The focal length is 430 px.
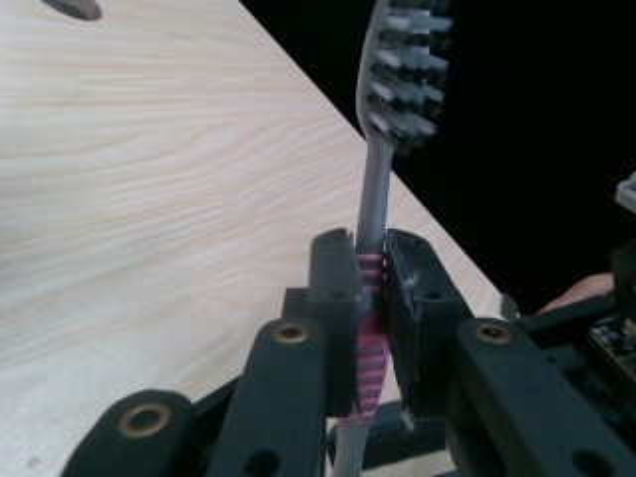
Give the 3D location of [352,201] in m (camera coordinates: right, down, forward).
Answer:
(0.033, -0.034, 0.403)

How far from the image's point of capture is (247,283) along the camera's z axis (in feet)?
0.86

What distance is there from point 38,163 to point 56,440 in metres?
0.14

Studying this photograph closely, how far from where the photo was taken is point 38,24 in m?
0.29

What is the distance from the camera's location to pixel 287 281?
28.6 cm

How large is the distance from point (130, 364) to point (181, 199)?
0.374 ft

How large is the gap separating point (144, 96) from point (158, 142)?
0.152 feet

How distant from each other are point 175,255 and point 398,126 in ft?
0.62

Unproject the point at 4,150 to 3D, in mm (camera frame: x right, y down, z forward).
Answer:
(-159, -45, 220)

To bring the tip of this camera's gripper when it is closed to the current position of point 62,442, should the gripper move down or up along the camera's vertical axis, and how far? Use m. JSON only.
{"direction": "down", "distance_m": 0.068}

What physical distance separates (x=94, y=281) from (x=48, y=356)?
0.136 ft

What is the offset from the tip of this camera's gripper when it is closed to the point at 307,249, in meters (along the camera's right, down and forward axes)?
(-0.020, 0.001, 0.206)

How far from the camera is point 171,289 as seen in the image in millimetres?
229

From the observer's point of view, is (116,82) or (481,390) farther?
(116,82)

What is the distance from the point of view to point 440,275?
0.279 feet

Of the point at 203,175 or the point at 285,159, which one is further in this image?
the point at 285,159

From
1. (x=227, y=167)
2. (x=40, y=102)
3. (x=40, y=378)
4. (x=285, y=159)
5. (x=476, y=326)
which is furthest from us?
(x=285, y=159)

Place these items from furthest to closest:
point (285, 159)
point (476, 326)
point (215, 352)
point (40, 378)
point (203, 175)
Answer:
point (285, 159)
point (203, 175)
point (215, 352)
point (40, 378)
point (476, 326)

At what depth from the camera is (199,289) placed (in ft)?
0.79

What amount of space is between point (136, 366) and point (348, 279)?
0.15 meters

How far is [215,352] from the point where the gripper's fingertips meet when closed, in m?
0.14

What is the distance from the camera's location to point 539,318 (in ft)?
0.53

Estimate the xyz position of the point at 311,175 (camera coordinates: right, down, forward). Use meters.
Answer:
(-0.006, -0.056, 0.386)

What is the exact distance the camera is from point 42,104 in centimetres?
25.3

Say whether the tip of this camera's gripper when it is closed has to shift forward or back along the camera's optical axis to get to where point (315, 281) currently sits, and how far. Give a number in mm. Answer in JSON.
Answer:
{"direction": "back", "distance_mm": 28}

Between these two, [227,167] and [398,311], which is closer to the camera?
[398,311]

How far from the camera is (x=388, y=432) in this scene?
13.8cm
